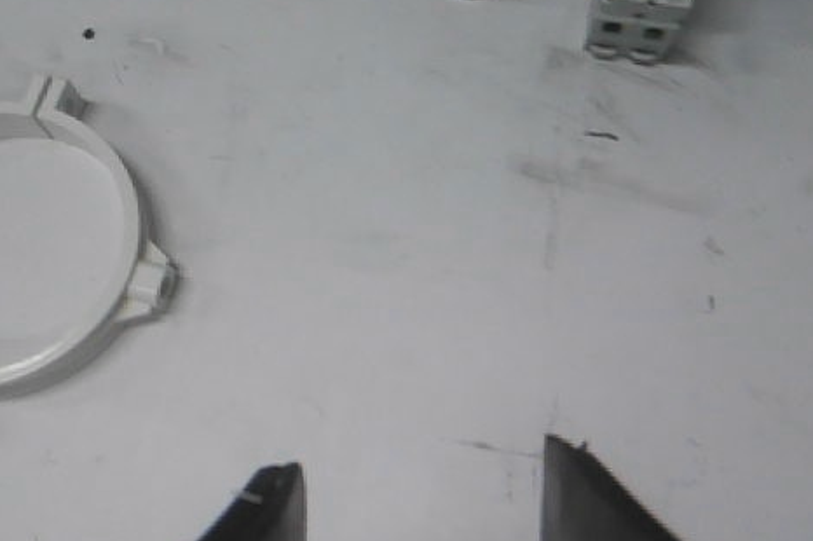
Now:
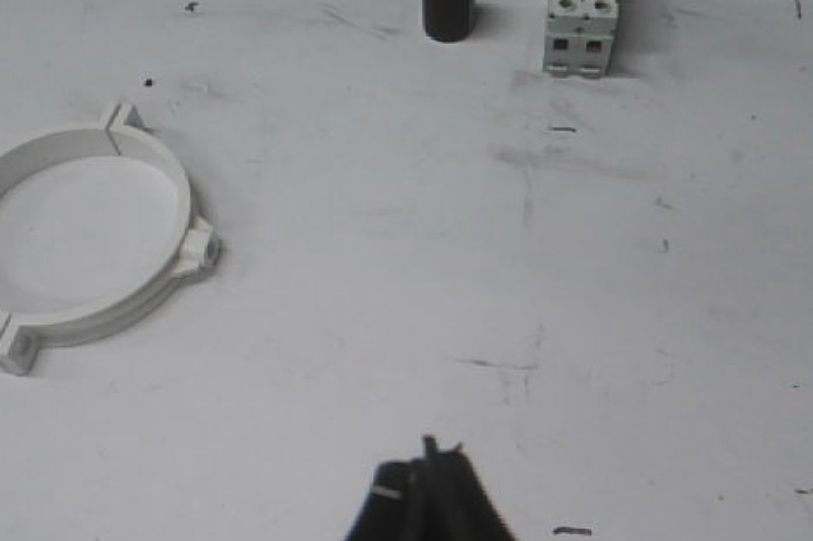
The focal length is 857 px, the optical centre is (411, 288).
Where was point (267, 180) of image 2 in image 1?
[237, 184]
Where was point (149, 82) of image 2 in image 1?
[89, 33]
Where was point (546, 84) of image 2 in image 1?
[587, 68]
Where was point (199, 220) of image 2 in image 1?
[151, 247]
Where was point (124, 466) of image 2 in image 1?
out of view
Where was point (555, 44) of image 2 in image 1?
[606, 26]
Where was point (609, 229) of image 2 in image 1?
[647, 279]
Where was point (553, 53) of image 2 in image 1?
[601, 34]
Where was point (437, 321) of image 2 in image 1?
[434, 392]
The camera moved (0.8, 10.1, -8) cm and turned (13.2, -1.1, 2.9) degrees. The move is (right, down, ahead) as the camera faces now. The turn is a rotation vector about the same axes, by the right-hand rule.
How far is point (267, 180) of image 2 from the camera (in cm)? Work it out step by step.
Same point in image 1: (237, 184)
Lens distortion: small
With the camera's turn undone = (237, 184) rotated by (-13.2, 1.1, -2.9) degrees = (254, 391)
Parallax in y = 391 − 180 = 211 px
Pixels from centre = 391 − 288 = 103 px
Depth = (focal length × move down − pixels from centre × move ahead) ÷ parallax = (857 × 10.1 − 103 × (-8)) ÷ 211 = (8655.7 − (-824)) ÷ 211 = 9479.7 ÷ 211 = 44.9 cm
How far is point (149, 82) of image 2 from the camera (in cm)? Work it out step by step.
Same point in image 1: (89, 33)
Lens distortion: small
With the camera's turn undone = (89, 33) rotated by (-13.2, 1.1, -2.9) degrees = (112, 254)
Parallax in y = 254 − 82 = 172 px
Pixels from centre = 254 − 288 = -34 px
Depth = (focal length × move down − pixels from centre × move ahead) ÷ parallax = (857 × 10.1 − (-34) × (-8)) ÷ 172 = (8655.7 − 272) ÷ 172 = 8383.7 ÷ 172 = 48.7 cm
